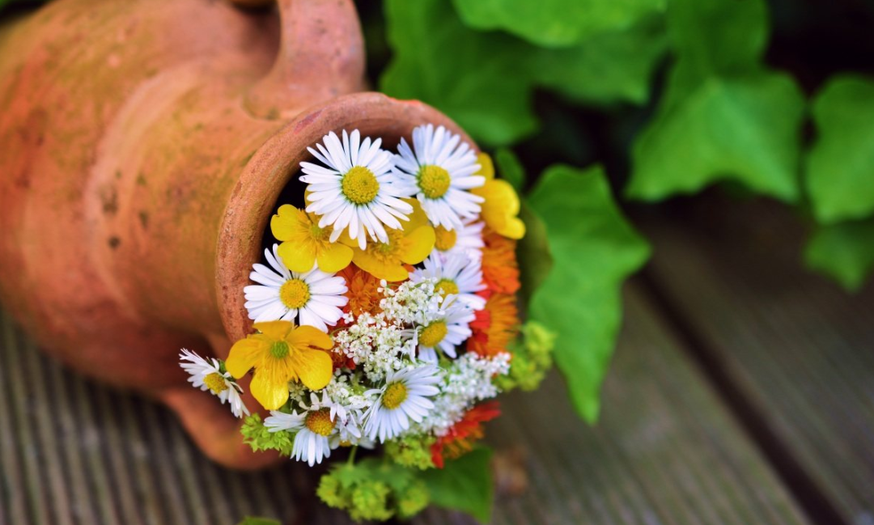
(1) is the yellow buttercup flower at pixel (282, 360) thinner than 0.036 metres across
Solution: Yes.
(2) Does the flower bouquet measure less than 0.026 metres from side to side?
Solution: No.
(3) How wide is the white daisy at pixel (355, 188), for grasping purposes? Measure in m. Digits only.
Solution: 0.024
